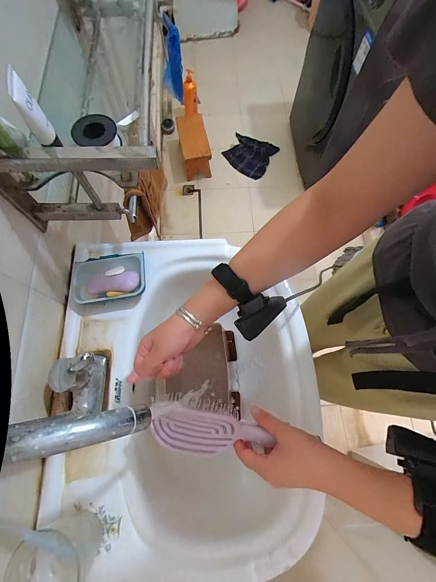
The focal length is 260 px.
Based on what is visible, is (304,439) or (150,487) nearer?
(304,439)

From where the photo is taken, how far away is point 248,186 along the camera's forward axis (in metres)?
1.85

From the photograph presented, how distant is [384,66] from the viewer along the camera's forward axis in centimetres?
118.4

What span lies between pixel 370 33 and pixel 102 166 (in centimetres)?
126.1

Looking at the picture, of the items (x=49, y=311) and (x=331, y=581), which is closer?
(x=49, y=311)

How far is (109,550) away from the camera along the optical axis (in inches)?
14.82

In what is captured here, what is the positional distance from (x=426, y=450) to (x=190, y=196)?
186.9cm

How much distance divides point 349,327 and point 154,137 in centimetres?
168.6

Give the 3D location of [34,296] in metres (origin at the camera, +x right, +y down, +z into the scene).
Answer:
(-0.301, 0.009, 0.426)

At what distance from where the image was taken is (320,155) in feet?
5.08

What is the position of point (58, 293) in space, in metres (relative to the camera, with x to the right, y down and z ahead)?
(-0.301, 0.004, 0.488)

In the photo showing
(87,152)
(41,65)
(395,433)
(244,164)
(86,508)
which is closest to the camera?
(395,433)

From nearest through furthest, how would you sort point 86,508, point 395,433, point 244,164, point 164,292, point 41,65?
point 395,433, point 86,508, point 164,292, point 41,65, point 244,164

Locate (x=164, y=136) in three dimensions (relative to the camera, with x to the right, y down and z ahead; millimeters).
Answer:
(-468, -1333, 2259)

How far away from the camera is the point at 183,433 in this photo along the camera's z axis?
334 millimetres

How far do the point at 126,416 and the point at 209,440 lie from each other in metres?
0.16

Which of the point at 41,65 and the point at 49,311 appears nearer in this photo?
the point at 49,311

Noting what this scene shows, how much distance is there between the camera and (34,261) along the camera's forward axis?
429mm

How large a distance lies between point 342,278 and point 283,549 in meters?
0.46

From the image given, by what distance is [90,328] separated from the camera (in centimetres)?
50.0

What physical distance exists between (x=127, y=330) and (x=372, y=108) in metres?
1.63

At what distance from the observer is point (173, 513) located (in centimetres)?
41.1

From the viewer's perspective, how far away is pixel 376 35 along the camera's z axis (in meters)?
0.99
